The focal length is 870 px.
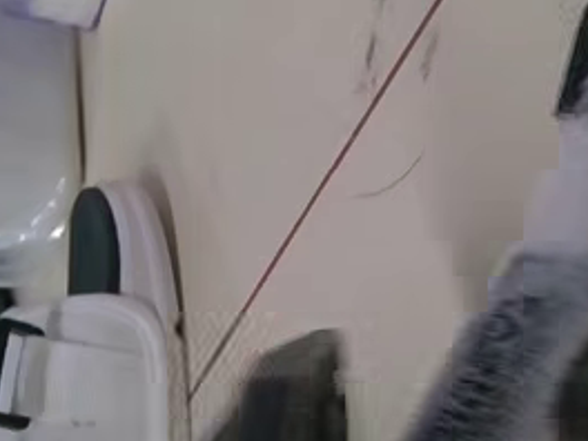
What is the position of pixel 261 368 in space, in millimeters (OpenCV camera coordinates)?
(-3, 16, 90)

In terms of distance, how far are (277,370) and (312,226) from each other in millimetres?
99

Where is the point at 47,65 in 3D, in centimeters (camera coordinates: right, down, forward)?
(-11.2, -7.0, 41.8)

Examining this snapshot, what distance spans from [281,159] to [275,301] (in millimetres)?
32

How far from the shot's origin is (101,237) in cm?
29.2

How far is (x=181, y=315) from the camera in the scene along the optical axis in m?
0.25

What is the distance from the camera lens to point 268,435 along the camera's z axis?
0.241 feet

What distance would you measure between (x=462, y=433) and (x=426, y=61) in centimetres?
7.5

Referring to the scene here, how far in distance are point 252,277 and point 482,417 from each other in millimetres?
127

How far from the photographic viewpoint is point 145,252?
0.27 metres

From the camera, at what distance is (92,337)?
0.27 metres

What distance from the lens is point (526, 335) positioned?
0.09m

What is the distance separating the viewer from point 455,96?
0.446ft

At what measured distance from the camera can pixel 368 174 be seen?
16.0 cm

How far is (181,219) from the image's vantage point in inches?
10.34

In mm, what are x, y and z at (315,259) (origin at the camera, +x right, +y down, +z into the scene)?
(5, 8, 179)
